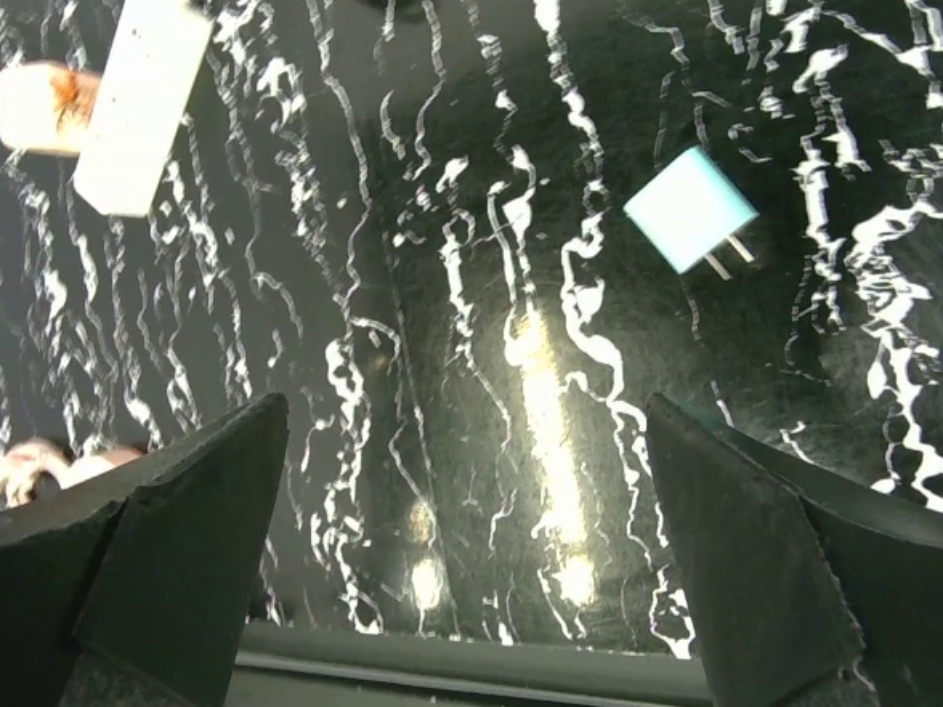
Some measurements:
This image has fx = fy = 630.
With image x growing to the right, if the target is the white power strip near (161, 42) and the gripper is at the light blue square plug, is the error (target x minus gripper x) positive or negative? negative
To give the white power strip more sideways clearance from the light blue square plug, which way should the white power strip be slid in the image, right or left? left
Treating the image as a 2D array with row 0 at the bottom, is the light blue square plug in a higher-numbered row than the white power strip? no
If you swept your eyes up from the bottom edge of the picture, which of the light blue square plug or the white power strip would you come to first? the light blue square plug
